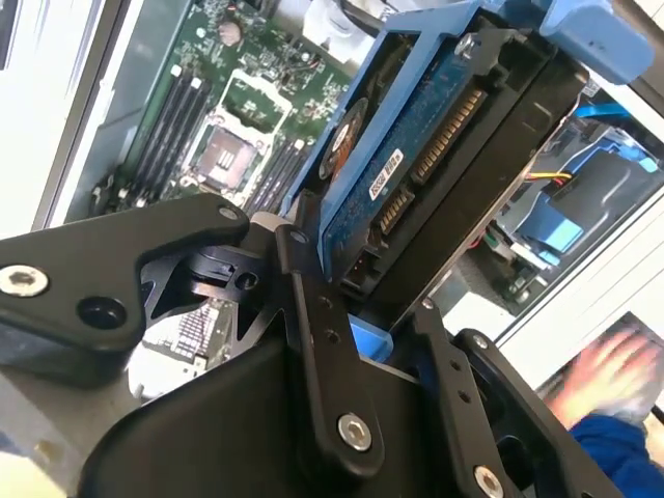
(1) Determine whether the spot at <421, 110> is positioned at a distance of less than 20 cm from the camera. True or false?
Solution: True.
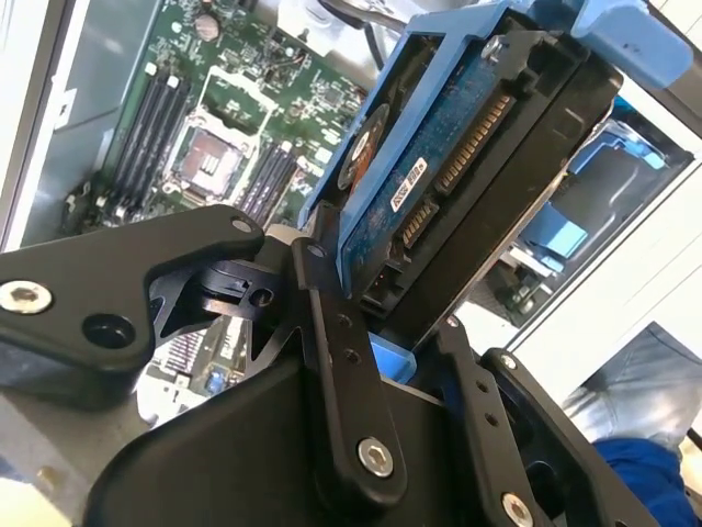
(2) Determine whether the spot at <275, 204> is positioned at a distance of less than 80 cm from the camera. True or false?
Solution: True.
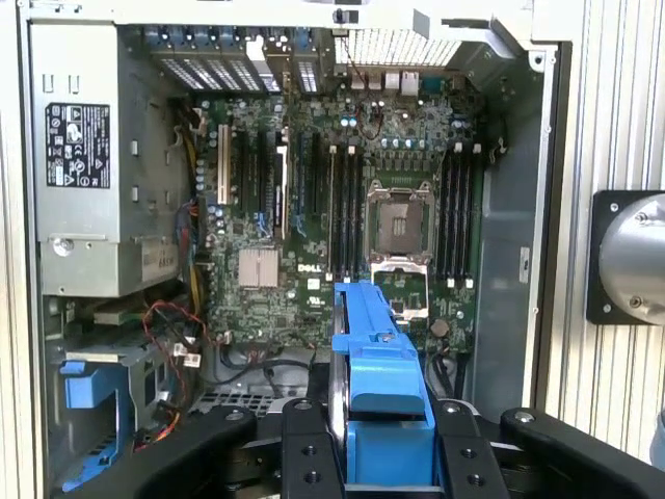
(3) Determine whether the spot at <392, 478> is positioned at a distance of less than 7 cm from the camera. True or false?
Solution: False.
